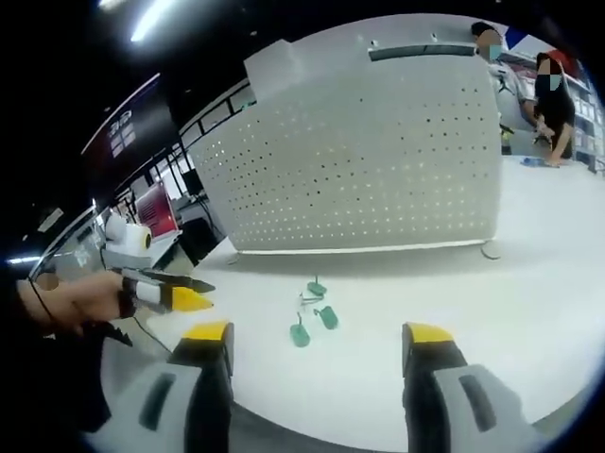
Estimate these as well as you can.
### What's the distance between the spot at 440,172 and the spot at 218,191?
A. 90.8 cm
B. 52.9 cm
B

### The spot at 324,382 to the spot at 317,247, how far?
A. 12.7 cm
B. 31.9 cm
C. 20.1 cm
B

### What depth does the camera see the spot at 440,172 at?
A. 29.0 cm
B. 57.6 cm
A

### I want to know how far the spot at 248,91 is from the spot at 354,128.
A. 249.6 cm
B. 395.0 cm
B

### Which one is deeper in the image, the spot at 354,128 or the spot at 248,91?
A. the spot at 354,128
B. the spot at 248,91
B

